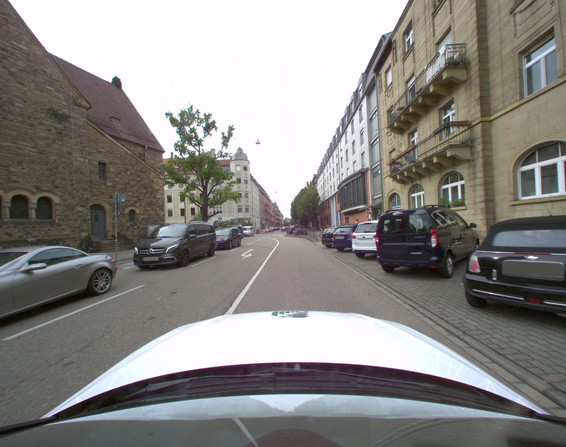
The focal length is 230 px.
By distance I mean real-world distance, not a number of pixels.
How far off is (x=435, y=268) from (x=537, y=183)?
6.54 m

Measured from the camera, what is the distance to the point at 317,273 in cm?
703

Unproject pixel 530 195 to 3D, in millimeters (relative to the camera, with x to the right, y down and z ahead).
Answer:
(9525, -1066, 8496)

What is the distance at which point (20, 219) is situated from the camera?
1382 cm

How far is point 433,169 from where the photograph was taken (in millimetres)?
12543

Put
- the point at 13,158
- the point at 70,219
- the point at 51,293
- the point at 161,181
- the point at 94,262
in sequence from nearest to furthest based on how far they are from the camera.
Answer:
the point at 51,293, the point at 94,262, the point at 13,158, the point at 70,219, the point at 161,181

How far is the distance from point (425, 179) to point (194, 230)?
544 inches

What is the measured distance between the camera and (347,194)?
1210 inches

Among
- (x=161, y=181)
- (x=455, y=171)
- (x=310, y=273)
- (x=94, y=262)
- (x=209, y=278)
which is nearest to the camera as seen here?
(x=94, y=262)

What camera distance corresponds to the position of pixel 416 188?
15.4m

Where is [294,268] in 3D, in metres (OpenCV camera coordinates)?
(0.44, 1.60, 8.09)

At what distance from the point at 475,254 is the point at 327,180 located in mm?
50971

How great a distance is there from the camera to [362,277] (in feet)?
20.7

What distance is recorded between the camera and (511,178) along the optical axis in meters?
8.86

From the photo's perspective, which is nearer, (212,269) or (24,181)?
(212,269)

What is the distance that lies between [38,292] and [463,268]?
762cm

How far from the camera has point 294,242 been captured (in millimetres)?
21448

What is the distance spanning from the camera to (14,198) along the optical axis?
13769 millimetres

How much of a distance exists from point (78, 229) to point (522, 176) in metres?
25.1

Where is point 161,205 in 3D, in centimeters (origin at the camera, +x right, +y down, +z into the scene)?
(-1211, -181, 2287)

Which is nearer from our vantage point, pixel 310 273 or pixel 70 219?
pixel 310 273

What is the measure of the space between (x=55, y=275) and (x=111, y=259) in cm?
139

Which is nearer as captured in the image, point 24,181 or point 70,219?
point 24,181
